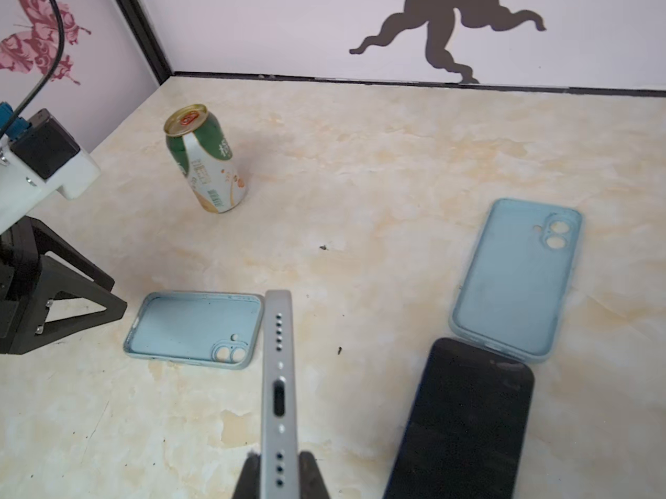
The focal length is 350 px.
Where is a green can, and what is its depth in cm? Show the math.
Location: (194, 135)
Edges: (181, 170), (229, 147)
Size in pixels = sqrt((229 - 181)**2 + (170 - 147)**2) = 53 px
Actual size ~ 6.1 cm
Distance = focal length * actual size / size in pixels = 350 * 6.1 / 53 = 40.3 cm
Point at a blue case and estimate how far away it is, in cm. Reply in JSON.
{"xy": [508, 305], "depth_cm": 29.6}
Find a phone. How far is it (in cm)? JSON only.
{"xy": [448, 492], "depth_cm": 23.5}
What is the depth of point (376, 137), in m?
0.468
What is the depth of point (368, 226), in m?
0.388
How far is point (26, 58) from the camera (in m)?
0.616
